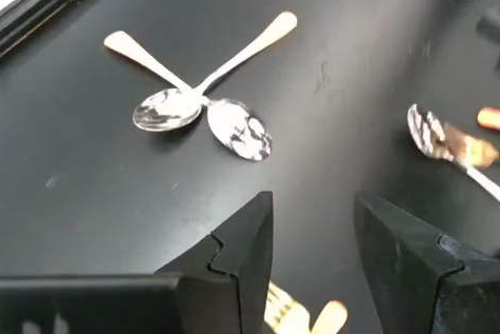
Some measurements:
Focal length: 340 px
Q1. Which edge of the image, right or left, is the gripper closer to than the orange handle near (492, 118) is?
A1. Left.

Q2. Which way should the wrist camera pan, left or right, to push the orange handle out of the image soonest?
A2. Left.

